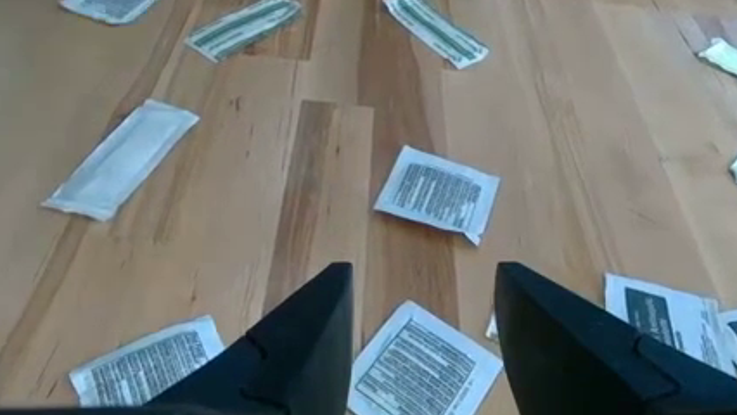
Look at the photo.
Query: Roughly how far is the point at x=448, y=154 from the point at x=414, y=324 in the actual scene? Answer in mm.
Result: 113 mm.
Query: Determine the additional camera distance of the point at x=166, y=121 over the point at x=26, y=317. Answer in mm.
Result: 83 mm.
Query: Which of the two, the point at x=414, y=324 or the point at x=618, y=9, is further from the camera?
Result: The point at x=618, y=9.
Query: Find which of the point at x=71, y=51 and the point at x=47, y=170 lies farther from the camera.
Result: The point at x=71, y=51.
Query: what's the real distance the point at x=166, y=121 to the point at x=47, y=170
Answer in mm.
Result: 66 mm.
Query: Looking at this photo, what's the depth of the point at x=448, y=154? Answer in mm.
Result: 325 mm.
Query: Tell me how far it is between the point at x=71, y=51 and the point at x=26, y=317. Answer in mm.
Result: 190 mm.
